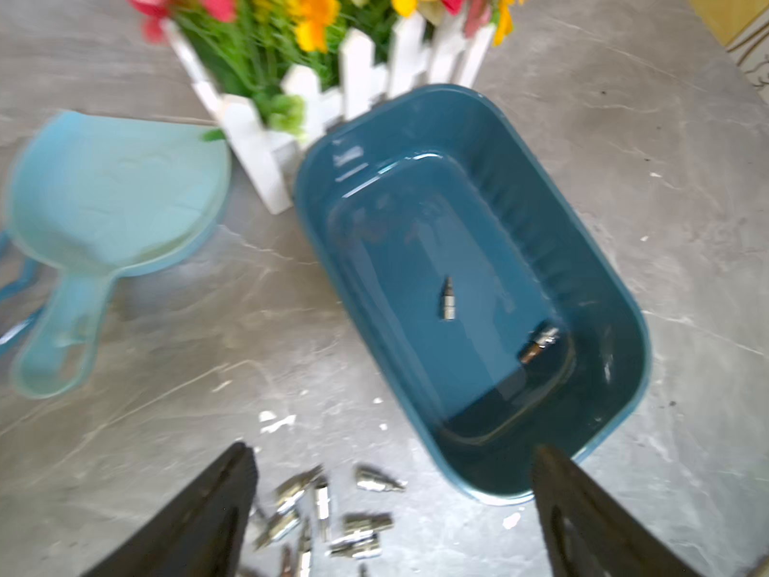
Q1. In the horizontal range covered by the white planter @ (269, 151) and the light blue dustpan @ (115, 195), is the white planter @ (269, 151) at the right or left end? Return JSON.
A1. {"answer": "right"}

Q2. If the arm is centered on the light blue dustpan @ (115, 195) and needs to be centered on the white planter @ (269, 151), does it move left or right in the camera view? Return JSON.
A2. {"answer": "right"}

